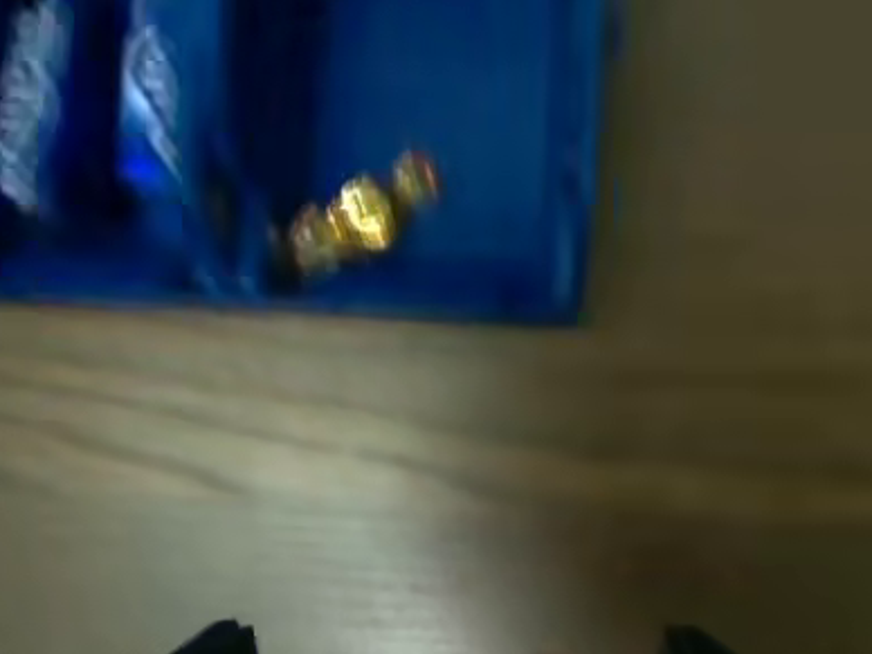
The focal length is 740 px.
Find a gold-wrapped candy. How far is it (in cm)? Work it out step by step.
Location: (347, 232)
Endpoints: (291, 254), (437, 181)
Span in pixels = √((437 - 291)² + (254 - 181)²) = 163 px
True span ≈ 5.7 cm
Depth = focal length × true span / span in pixels = 740 × 5.7 / 163 = 25.9 cm
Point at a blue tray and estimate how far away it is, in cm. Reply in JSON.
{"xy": [367, 75], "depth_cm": 26.2}
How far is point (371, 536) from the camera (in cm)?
24.9
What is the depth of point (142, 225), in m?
0.252
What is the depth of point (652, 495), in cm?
24.7
